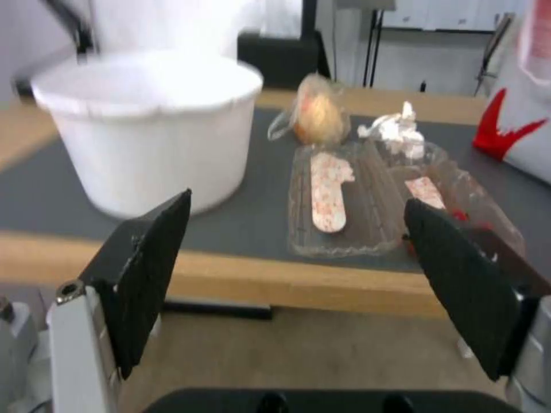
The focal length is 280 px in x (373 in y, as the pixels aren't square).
(1) Depth check: which is nearer the camera, point (158, 272) or point (396, 36)?
Solution: point (158, 272)
(2) Give me the depth of point (404, 26). Measure in mm. Leave out the unit.
Solution: 2615
(3) Of point (505, 109) and point (59, 47), which has the smaller depth?
Solution: point (505, 109)
(4) From the camera, how far is point (194, 171)? Measure in mm. Leave out the unit.
Solution: 263
(5) Straight-line distance, point (404, 26) to point (194, 171)? Measure in mm. Leave out the unit.
Solution: 2960
(6) Range to point (485, 127)? Measure in mm. Leave out the unit.
Solution: 466
